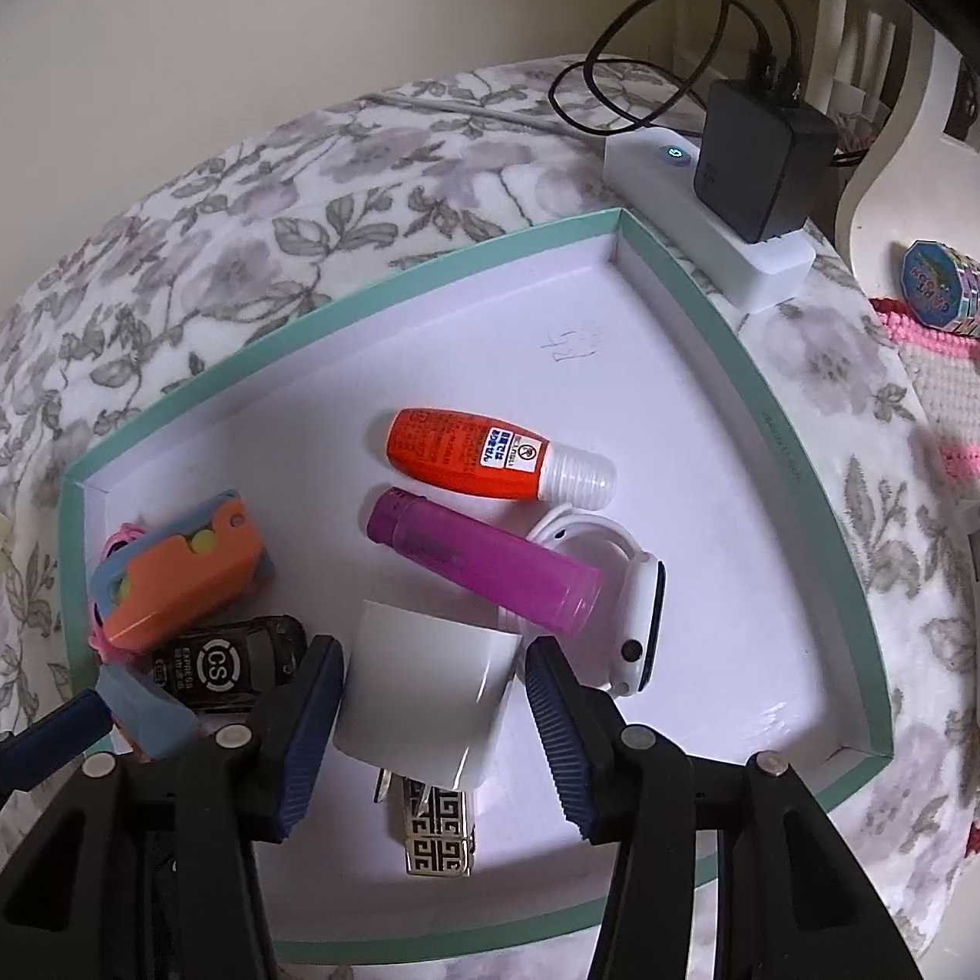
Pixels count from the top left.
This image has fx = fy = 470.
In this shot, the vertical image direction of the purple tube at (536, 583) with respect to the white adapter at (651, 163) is down.
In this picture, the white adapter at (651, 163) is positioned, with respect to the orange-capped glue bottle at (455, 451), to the right.
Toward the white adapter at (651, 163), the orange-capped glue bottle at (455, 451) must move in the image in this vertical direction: up.
